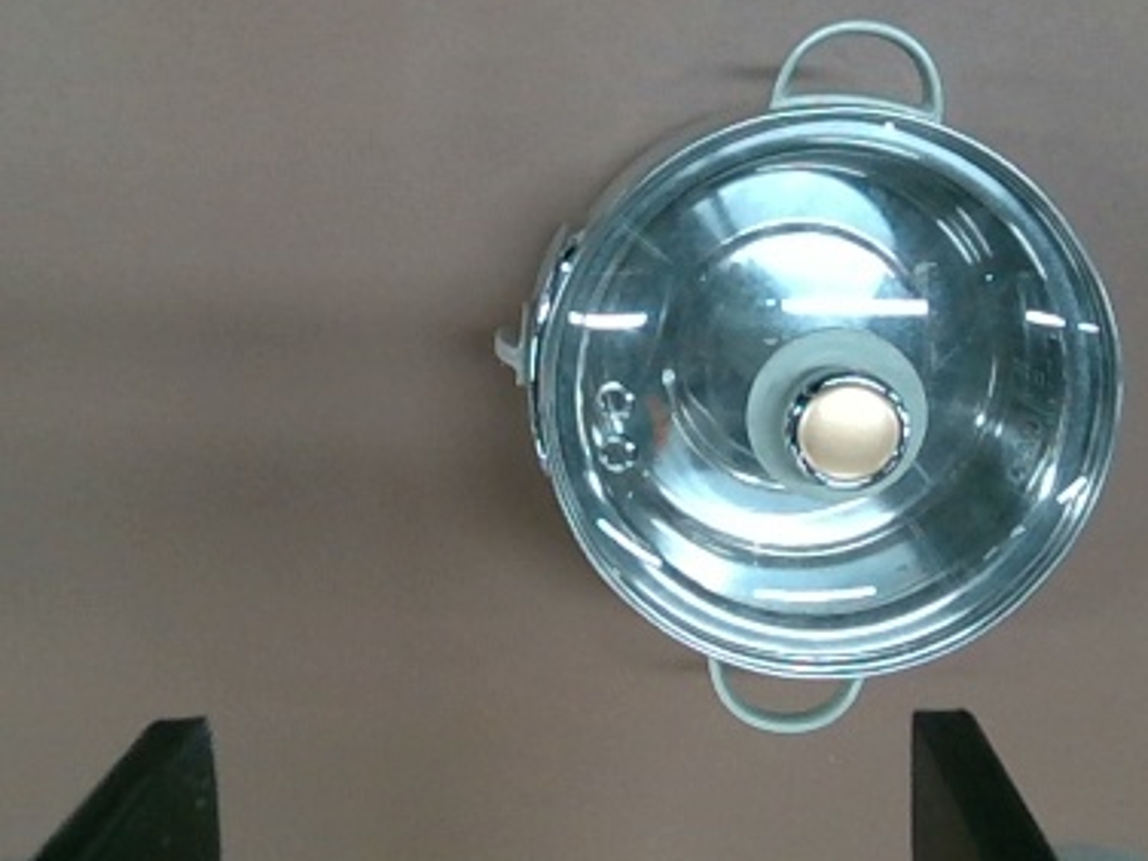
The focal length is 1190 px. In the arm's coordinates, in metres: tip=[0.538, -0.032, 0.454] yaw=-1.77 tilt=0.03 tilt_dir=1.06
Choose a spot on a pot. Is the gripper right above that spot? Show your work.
Pot: at (813, 352)
Going straight down, the gripper lands at: (630, 347)
Error right in the image ~ 0.072 m
Error up in the image ~ 0.008 m
Image right, in the arm's axes = (cos(yaw), sin(yaw)) = (cos(-1.77), sin(-1.77)) = (-0.198, -0.980)
Image up, in the arm's axes = (-sin(yaw), cos(yaw)) = (0.980, -0.198)
Move = error right * image right + error up * image up = 0.072 * (-0.198, -0.980) + 0.008 * (0.980, -0.198) = (-0.006, -0.072) m
New position = tip + move = (0.538, -0.032) + (-0.006, -0.072) = (0.532, -0.104) m
Distance to move = sqrt((-0.006)**2 + (-0.072)**2) = 0.072 m
Lined up (within 0.02 m)? 0.072 >= 0.02, so no
